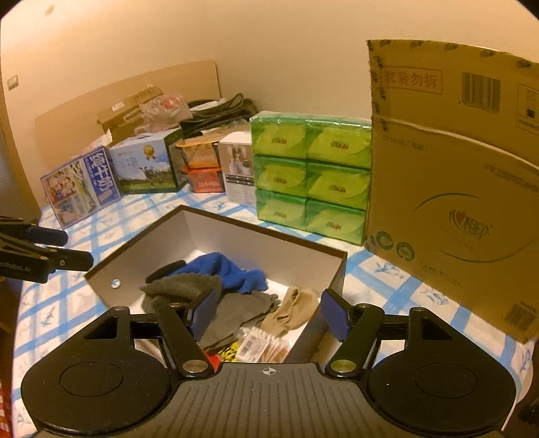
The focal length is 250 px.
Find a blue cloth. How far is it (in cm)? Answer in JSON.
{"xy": [214, 263], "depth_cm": 42.2}
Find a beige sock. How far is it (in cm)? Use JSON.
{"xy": [300, 303], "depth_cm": 37.6}
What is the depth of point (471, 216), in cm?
26.9
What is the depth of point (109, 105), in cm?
119.2
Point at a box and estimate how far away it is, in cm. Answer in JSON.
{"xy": [83, 186], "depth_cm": 72.0}
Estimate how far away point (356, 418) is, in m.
0.039
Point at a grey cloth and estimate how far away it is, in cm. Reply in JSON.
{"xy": [236, 309], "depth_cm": 38.2}
